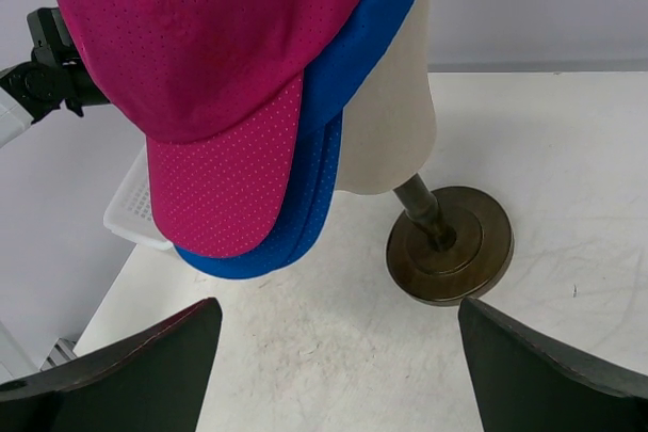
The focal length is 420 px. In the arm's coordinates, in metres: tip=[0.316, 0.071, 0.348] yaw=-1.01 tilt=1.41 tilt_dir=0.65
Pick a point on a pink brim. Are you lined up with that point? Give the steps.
Pink brim: at (216, 187)
Where the gripper would land, going straight down: (502, 425)
Gap right in the image ≈ -0.080 m
Gap up in the image ≈ 0.090 m
Image right, in the arm's axes = (cos(yaw), sin(yaw)) = (cos(-1.01), sin(-1.01)) = (0.532, -0.847)
Image up, in the arm's axes = (-sin(yaw), cos(yaw)) = (0.847, 0.532)
Move = gap right × image right + gap up × image up = -0.080 × (0.532, -0.847) + 0.090 × (0.847, 0.532) = (0.034, 0.116) m
New position = tip + move = (0.316, 0.071) + (0.034, 0.116) = (0.350, 0.187) m
Distance to move = √(0.034² + 0.116²) = 0.121 m
Lined up (within 0.02 m)? 0.121 ≥ 0.02, so no
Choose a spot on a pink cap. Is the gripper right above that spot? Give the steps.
Pink cap: at (205, 74)
Where the gripper would land, going straight down: (502, 425)
Gap right in the image ≈ -0.044 m
Gap up in the image ≈ 0.105 m
Image right, in the arm's axes = (cos(yaw), sin(yaw)) = (cos(-1.01), sin(-1.01)) = (0.532, -0.847)
Image up, in the arm's axes = (-sin(yaw), cos(yaw)) = (0.847, 0.532)
Move = gap right × image right + gap up × image up = -0.044 × (0.532, -0.847) + 0.105 × (0.847, 0.532) = (0.066, 0.093) m
New position = tip + move = (0.316, 0.071) + (0.066, 0.093) = (0.382, 0.164) m
Distance to move = √(0.066² + 0.093²) = 0.114 m
Lined up (within 0.02 m)? 0.114 ≥ 0.02, so no
